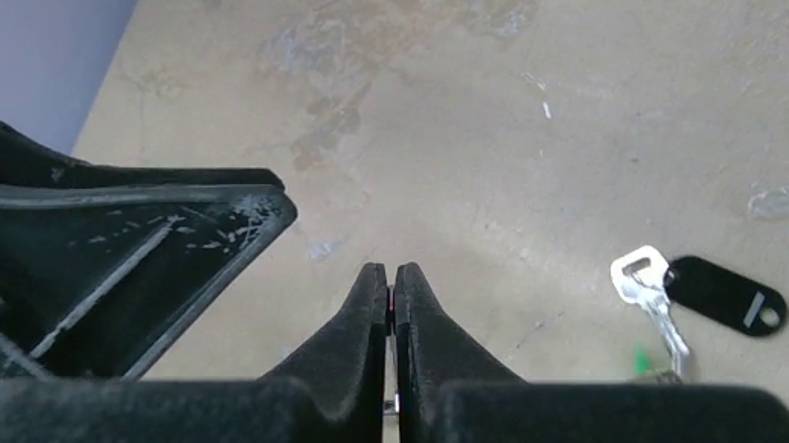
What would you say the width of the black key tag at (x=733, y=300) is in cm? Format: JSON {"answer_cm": 2.1}
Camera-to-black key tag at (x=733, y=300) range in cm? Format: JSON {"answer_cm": 24.9}
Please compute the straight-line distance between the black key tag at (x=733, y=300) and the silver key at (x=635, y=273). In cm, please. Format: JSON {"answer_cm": 4.1}
